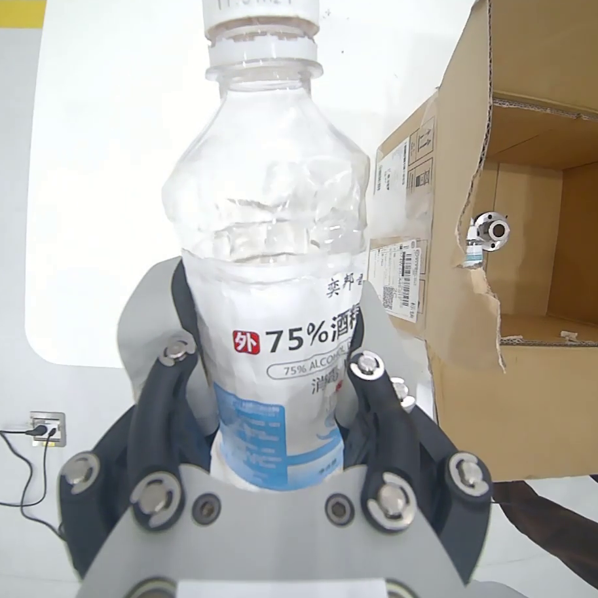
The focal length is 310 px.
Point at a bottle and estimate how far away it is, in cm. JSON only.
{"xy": [265, 205], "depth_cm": 7.9}
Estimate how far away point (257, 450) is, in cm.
11.2
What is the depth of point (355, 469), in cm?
6.7
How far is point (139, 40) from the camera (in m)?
0.387
